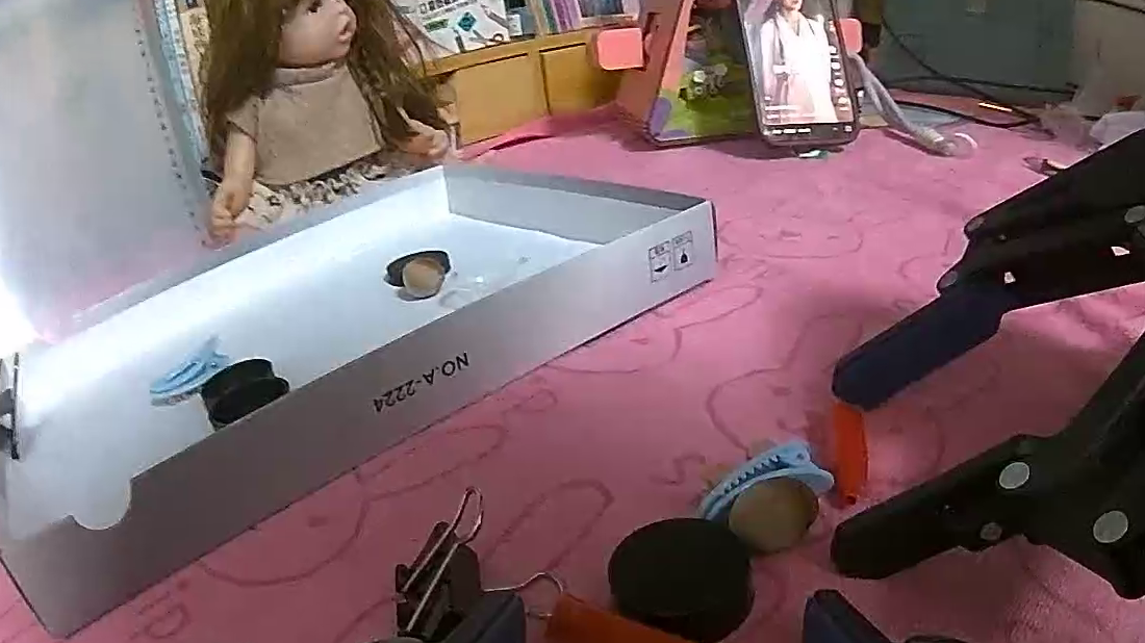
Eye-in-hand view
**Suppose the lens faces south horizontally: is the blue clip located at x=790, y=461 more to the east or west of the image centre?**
West

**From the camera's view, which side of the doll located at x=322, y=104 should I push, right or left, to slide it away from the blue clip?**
Right

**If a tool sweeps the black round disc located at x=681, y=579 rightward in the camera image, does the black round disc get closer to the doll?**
No

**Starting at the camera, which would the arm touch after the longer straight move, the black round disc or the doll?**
The doll

